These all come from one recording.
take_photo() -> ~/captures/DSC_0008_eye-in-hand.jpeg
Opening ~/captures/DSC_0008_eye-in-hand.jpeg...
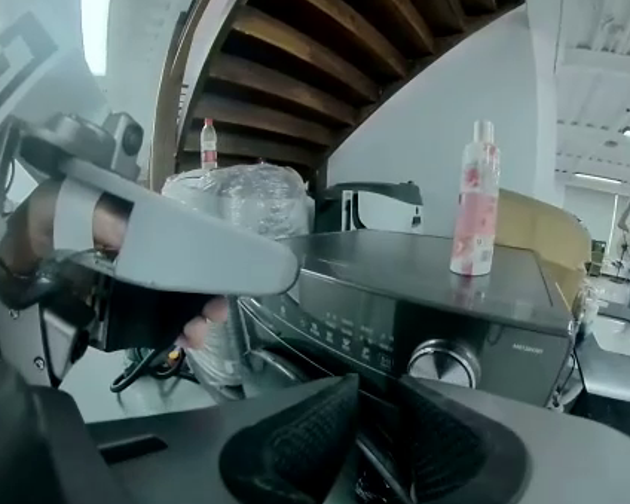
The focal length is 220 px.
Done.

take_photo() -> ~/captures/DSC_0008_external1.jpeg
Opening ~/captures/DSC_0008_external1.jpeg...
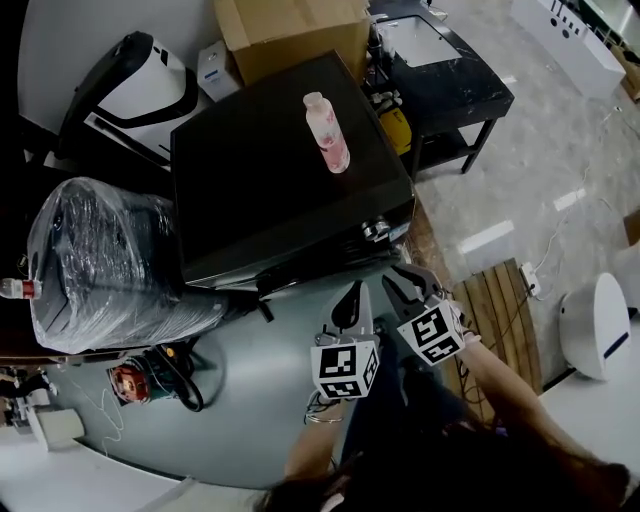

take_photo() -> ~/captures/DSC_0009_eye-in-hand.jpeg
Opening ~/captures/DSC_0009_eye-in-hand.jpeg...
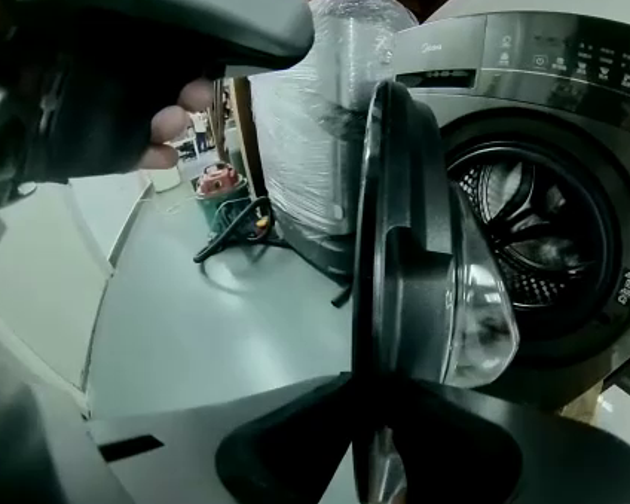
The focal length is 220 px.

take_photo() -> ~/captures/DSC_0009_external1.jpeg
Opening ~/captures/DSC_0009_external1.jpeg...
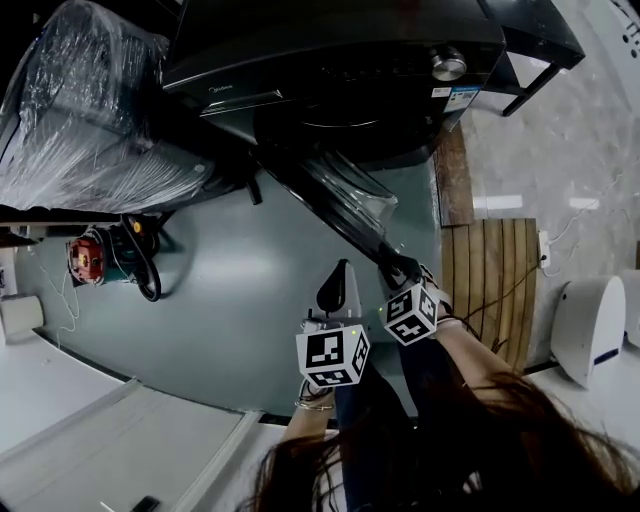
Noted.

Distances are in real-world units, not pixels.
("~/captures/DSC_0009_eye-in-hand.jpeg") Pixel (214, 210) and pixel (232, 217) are 121 millimetres apart.
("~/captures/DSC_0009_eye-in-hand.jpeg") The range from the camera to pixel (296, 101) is 724 millimetres.
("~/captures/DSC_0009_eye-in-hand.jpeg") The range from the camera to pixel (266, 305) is 1003 millimetres.
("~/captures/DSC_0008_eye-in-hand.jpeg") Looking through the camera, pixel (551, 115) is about 999 millimetres away.
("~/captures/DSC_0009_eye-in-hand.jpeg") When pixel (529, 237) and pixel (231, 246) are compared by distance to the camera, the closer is pixel (529, 237).
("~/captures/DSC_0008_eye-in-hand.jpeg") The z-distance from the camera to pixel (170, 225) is 67 millimetres.
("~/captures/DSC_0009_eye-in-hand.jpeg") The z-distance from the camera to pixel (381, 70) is 612 millimetres.
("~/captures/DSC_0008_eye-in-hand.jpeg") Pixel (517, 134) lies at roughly 966 millimetres from the camera.
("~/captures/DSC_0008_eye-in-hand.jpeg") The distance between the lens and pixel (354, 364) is 252 millimetres.
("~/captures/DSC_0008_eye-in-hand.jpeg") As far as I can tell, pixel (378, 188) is 1236 millimetres from the camera.
